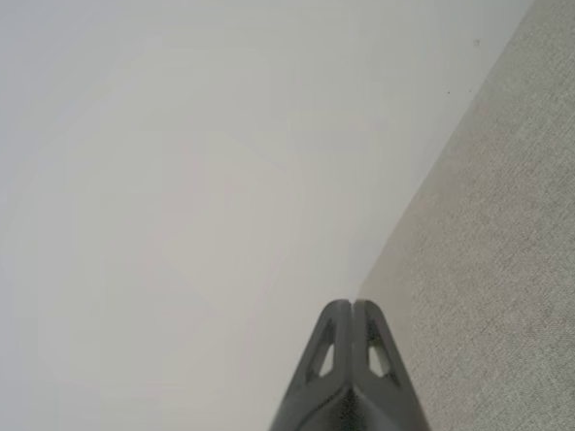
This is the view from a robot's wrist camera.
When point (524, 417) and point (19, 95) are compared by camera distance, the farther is point (19, 95).
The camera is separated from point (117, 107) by 492 mm.
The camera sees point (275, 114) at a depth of 504 mm.
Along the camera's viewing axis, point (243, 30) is 479 mm out.
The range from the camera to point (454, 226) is 304 mm.
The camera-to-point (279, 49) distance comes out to 487 mm.
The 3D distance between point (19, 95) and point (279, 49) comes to 249 mm.
